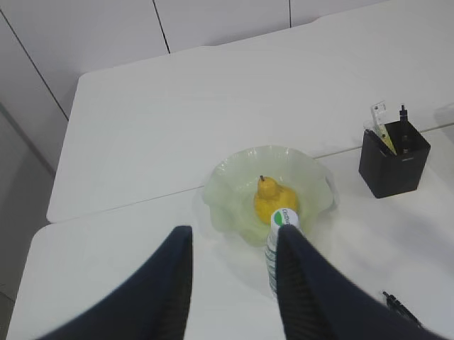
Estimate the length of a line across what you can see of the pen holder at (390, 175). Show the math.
Real size ≈ 11.7 cm
Opposite edges: (360, 166), (429, 150)
Size in the image = √((429 − 360)² + (166 − 150)²) = 71 px
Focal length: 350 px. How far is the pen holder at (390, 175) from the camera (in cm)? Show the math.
Distance = focal length × real size ÷ size in the image = 350 × 11.7 ÷ 71 = 57.7 cm
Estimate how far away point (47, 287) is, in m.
0.587
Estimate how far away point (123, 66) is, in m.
1.114
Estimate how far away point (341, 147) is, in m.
0.707
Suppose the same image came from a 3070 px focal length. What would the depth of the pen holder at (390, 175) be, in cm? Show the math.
Distance = focal length × real size ÷ size in the image = 3070 × 11.7 ÷ 71 = 505.9 cm
